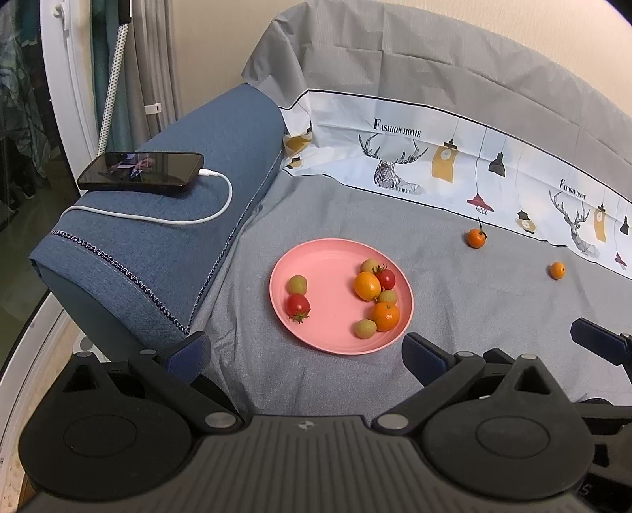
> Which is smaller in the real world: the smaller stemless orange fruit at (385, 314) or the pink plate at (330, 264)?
smaller stemless orange fruit
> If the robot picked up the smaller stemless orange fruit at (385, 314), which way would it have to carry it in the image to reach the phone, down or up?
up
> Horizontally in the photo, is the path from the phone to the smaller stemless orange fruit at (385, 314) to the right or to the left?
right
